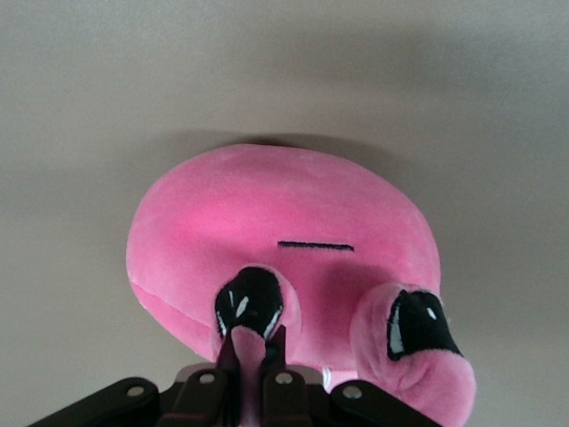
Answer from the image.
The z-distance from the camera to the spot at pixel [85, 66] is 26.2 centimeters.
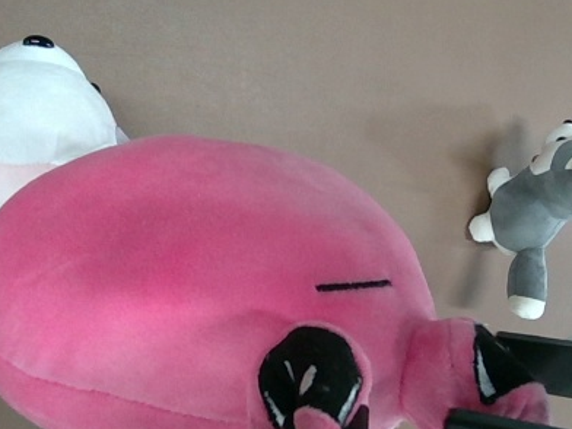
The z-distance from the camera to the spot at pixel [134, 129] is 52.5 centimeters.
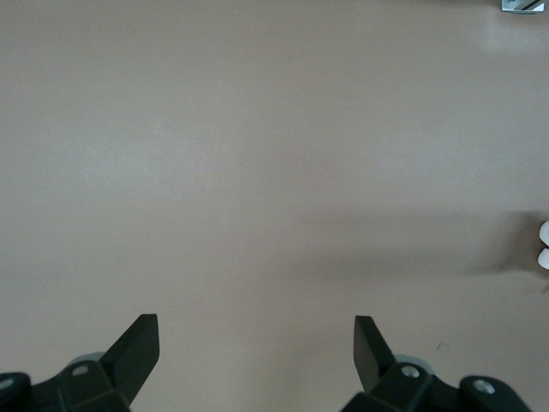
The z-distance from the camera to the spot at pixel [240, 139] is 60.2 centimeters.
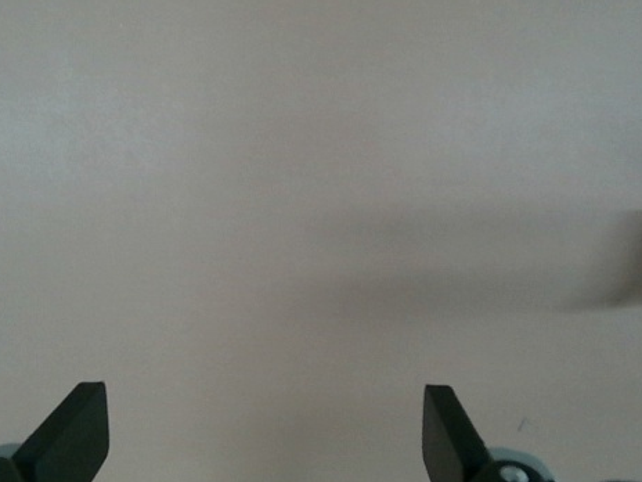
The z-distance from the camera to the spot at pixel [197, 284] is 60.6 centimeters.
